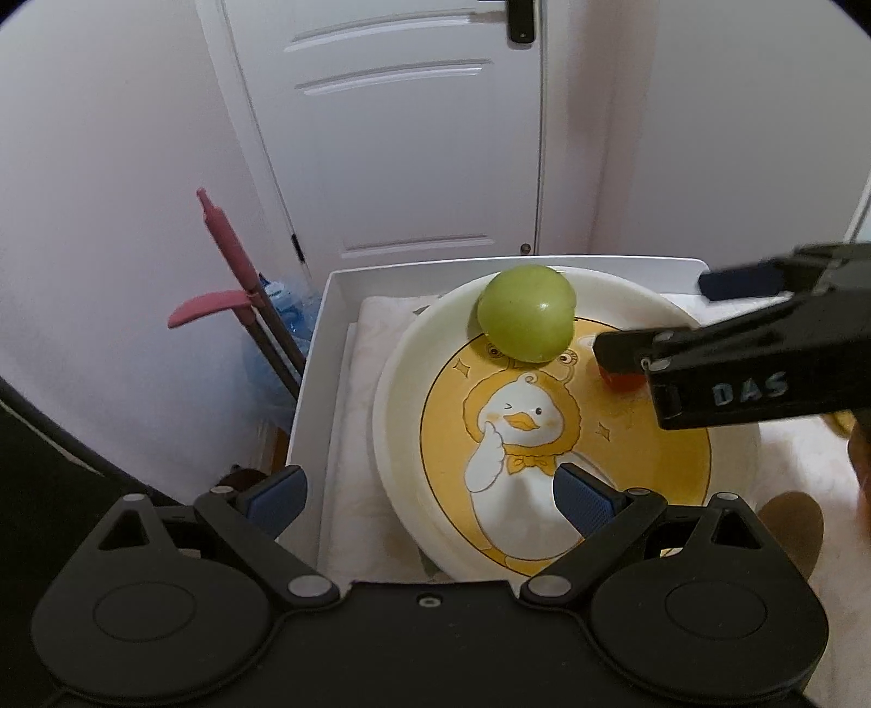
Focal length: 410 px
Tell which is farther away: the white tray or the pink-handled dustpan.
(A) the white tray
(B) the pink-handled dustpan
B

Would a 20 mm slot accommodate the apple widthwise?
(A) Yes
(B) No
B

which of the white door and the plate does the camera see from farther away
(A) the plate
(B) the white door
B

Depth reading at the apple?
(A) 202 mm
(B) 98 mm
(C) 862 mm
(D) 417 mm
A

